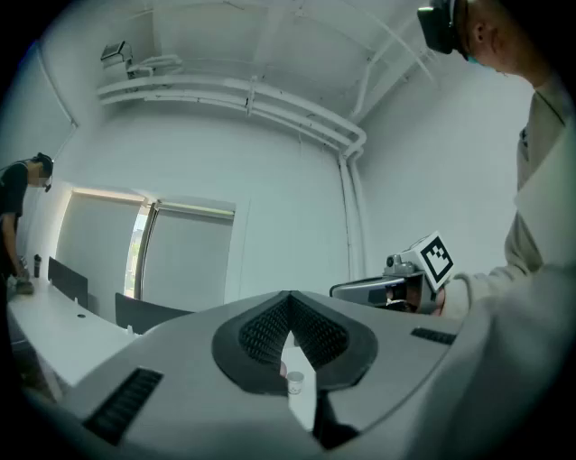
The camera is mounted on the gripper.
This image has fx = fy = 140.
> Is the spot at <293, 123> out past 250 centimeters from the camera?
no
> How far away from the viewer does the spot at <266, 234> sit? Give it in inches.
approx. 40.8 inches
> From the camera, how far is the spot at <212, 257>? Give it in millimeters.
approx. 989 millimeters
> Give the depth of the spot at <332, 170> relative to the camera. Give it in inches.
approx. 63.6 inches
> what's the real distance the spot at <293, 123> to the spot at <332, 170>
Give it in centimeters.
approx. 76.0 centimeters
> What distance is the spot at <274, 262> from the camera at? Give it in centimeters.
approx. 99.7 centimeters
